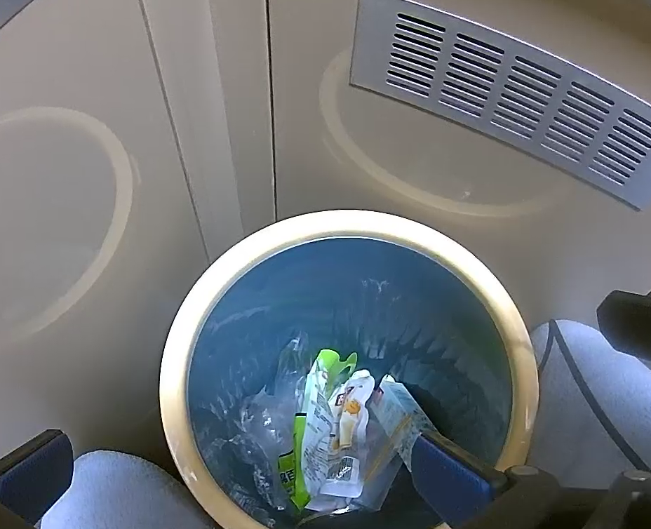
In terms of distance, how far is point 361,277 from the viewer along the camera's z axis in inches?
19.48

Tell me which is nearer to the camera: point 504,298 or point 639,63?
point 639,63

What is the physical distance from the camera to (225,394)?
1.652 feet

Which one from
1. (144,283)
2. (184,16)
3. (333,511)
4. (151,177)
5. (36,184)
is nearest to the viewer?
(36,184)

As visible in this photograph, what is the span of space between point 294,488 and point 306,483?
0.015m

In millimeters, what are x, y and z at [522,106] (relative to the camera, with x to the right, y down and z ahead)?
(131, -104, 315)

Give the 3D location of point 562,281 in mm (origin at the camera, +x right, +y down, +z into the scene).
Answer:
(217, 12, 444)

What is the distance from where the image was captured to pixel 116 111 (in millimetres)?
287

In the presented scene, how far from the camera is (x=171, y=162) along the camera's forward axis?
382 millimetres

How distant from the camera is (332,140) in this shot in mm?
422

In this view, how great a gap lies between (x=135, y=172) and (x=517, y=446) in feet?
1.092

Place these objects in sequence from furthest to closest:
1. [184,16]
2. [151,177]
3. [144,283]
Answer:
[144,283]
[151,177]
[184,16]

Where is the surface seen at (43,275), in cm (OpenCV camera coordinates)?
(-16.4, 0.4, 27.4)

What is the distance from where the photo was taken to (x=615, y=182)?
326mm

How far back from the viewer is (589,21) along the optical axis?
0.800 feet

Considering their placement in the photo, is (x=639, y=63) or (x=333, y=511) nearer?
(x=639, y=63)

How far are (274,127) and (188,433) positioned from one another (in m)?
0.259

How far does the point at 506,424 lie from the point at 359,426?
20.7cm

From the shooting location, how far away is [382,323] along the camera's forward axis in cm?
55.0

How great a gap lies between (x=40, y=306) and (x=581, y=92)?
35.7 cm

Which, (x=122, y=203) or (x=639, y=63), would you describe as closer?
(x=639, y=63)

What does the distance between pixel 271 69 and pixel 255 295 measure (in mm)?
196

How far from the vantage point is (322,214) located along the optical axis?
44.5 centimetres
